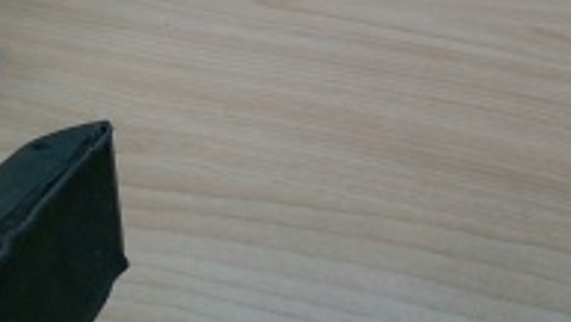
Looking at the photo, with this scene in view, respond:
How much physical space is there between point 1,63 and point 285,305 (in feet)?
0.552

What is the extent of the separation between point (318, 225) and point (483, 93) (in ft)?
0.255

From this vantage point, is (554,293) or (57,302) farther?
(554,293)

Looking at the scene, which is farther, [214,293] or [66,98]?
[66,98]

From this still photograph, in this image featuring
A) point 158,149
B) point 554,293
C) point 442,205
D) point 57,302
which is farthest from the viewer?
point 158,149

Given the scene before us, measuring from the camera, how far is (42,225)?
2.91 inches

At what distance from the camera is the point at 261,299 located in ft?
0.600

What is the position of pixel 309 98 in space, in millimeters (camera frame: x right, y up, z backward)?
(9, 23, -232)

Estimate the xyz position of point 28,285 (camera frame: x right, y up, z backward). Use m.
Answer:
(-0.027, -0.013, -0.071)

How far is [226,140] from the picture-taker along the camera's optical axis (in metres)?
0.224

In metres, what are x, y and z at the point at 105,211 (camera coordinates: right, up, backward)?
(-0.024, -0.006, -0.087)

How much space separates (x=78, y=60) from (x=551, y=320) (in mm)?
200

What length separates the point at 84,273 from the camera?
8.3 centimetres

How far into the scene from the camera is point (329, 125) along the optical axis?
0.222 metres

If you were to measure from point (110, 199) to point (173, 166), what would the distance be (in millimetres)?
132

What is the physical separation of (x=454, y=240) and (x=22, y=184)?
136 millimetres

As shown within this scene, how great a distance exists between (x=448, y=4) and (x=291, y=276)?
0.446ft

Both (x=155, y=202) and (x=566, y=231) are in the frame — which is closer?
(x=566, y=231)

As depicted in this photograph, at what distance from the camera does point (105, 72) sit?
0.258 meters

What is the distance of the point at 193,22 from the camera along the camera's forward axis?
10.69 inches

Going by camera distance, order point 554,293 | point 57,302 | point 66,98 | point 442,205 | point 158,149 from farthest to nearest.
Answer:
point 66,98 → point 158,149 → point 442,205 → point 554,293 → point 57,302

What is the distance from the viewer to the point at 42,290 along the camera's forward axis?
0.074 metres

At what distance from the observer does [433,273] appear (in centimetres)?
18.0
